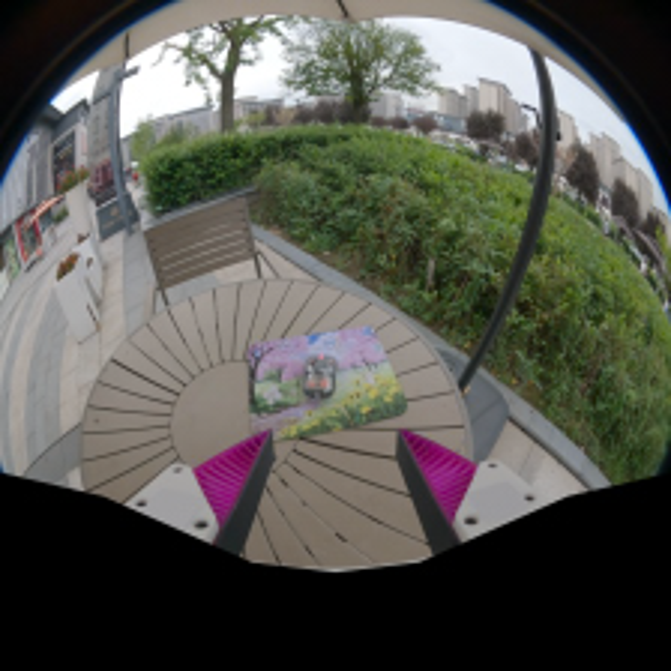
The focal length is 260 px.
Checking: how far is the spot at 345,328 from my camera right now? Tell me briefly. In this image, the depth of the spot at 345,328 is roughly 57 centimetres.
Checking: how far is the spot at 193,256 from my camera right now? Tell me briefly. In this image, the depth of the spot at 193,256 is roughly 100 centimetres.
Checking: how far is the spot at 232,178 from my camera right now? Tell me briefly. In this image, the depth of the spot at 232,178 is roughly 290 centimetres.
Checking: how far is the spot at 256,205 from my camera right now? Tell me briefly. In this image, the depth of the spot at 256,205 is roughly 291 centimetres.
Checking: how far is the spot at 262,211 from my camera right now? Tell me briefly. In this image, the depth of the spot at 262,211 is roughly 283 centimetres.
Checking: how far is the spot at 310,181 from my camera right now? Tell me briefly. In this image, the depth of the spot at 310,181 is roughly 217 centimetres.
